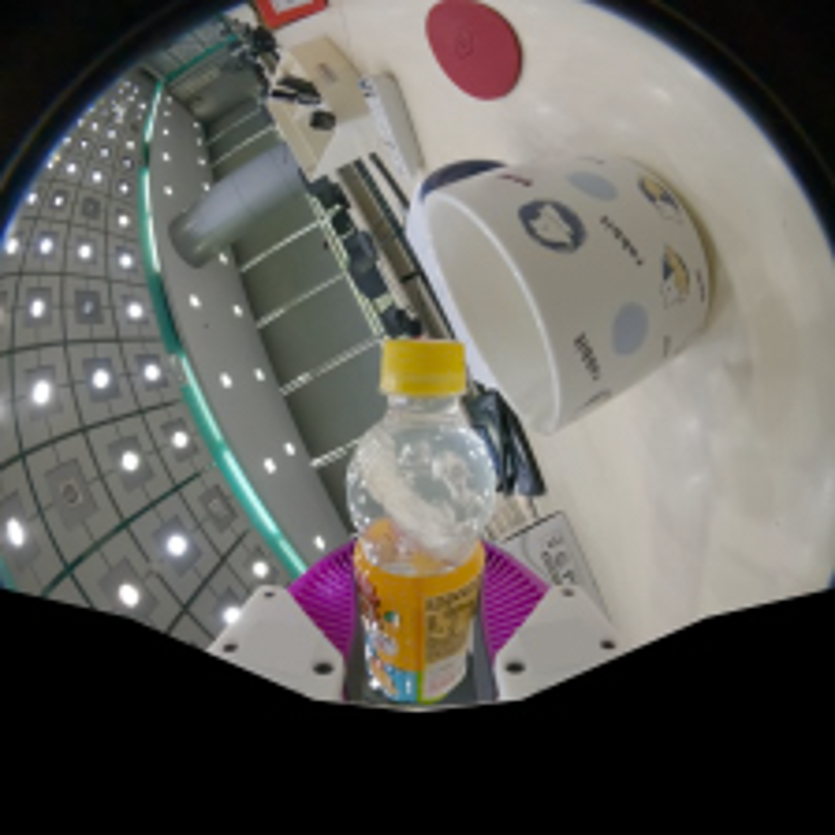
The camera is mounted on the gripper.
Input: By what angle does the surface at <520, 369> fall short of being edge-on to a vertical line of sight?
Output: 12°.
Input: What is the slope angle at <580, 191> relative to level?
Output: 89°.
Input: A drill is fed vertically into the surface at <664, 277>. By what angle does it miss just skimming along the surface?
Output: 1°.
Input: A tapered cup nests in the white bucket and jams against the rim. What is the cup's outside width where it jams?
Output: 89 mm.
